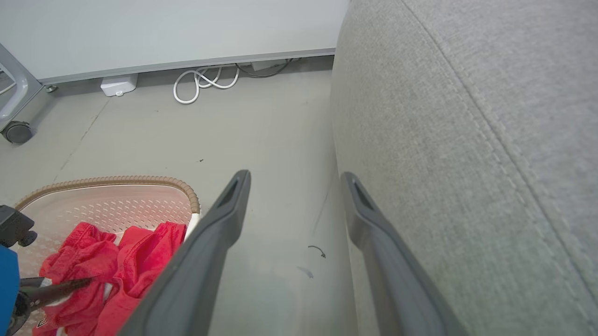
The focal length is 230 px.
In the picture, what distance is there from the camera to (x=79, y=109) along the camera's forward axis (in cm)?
65.6

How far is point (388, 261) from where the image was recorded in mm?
64

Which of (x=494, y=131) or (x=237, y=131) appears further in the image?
(x=237, y=131)

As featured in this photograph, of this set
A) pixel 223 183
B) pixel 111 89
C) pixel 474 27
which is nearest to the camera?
pixel 474 27

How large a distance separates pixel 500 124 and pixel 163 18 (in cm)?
69.6

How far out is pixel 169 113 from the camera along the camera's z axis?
62.6 cm

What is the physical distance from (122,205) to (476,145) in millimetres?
442

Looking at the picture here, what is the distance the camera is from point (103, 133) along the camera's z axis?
1.943 ft

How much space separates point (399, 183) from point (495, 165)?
0.054 m

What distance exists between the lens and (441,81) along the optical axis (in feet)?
0.439

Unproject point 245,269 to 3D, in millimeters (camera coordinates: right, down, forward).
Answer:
(-87, 176, 386)

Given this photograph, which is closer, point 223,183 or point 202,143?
point 223,183

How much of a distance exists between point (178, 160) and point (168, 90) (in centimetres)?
29.4

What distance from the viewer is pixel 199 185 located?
1.593 ft

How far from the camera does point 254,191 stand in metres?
0.472

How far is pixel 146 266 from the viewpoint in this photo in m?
0.294

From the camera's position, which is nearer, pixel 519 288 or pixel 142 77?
pixel 519 288

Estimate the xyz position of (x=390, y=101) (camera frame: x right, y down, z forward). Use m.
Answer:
(0.070, -0.049, 0.169)

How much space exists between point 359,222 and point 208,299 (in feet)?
0.175

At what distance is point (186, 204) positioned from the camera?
12.62 inches

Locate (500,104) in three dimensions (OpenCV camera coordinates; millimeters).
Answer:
(99, -30, 107)

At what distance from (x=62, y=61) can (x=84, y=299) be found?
2.276ft

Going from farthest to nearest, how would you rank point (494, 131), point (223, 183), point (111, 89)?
point (111, 89) > point (223, 183) > point (494, 131)
